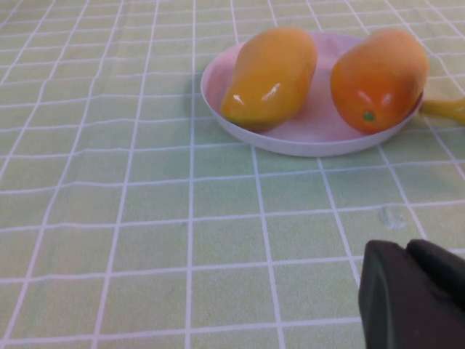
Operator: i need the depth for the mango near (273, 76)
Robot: ~13.0 inches
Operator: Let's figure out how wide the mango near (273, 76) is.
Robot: ~2.5 inches
